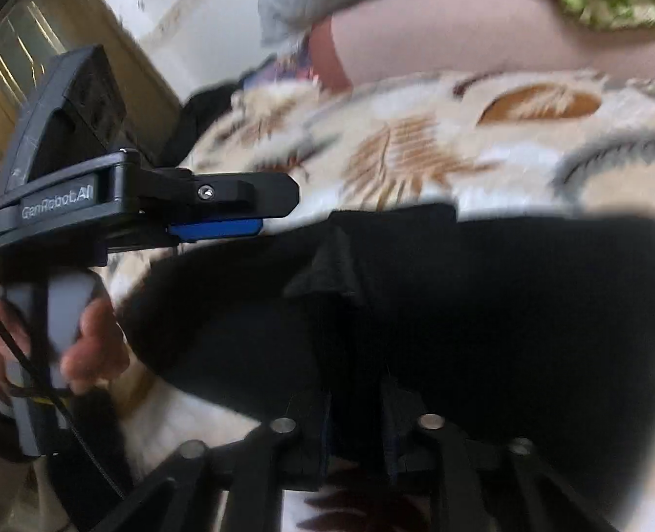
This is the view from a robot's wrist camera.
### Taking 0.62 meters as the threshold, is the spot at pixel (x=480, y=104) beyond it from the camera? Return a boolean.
False

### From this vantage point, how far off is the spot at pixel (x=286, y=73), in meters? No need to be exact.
0.59 meters.

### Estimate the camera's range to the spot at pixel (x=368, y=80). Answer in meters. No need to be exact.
0.51 meters.

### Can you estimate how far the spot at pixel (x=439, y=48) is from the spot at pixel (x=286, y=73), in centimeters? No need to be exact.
36 centimeters.

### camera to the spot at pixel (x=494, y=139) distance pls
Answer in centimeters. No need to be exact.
22 centimeters.

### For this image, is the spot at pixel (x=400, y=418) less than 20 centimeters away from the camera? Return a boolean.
True

